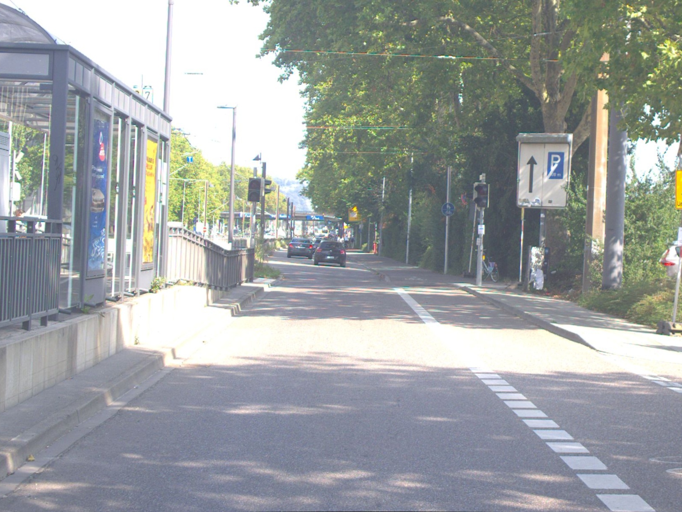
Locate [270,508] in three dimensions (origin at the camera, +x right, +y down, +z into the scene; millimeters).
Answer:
(-381, 1348, 7859)

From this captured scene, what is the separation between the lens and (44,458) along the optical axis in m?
9.53

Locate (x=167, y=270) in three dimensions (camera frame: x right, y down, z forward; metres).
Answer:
(-2.46, 0.20, 20.69)

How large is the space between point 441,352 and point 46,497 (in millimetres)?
10716

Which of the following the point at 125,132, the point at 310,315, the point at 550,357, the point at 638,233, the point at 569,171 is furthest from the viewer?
the point at 569,171

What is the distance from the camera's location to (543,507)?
26.0ft

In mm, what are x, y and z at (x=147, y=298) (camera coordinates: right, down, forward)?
(-2351, 509, 17773)

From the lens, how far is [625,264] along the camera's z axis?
33.4 m

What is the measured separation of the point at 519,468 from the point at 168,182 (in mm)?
12032

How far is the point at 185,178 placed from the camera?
2211 centimetres

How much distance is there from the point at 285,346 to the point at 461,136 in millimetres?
38735

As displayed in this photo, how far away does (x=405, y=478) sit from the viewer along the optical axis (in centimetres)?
882

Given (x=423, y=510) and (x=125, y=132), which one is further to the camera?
(x=125, y=132)

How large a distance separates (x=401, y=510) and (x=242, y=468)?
5.11ft

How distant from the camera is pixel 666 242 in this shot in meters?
36.5

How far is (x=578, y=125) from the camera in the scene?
41336 mm

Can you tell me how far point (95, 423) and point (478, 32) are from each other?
3734 centimetres

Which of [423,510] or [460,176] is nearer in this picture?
[423,510]

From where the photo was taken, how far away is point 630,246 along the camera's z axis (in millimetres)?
33417

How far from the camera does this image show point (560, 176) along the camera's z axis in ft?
129

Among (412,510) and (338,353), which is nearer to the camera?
(412,510)

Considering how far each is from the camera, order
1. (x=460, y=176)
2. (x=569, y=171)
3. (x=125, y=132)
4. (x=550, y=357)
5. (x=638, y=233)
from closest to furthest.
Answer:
(x=125, y=132)
(x=550, y=357)
(x=638, y=233)
(x=569, y=171)
(x=460, y=176)

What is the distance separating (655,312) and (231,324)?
8796mm
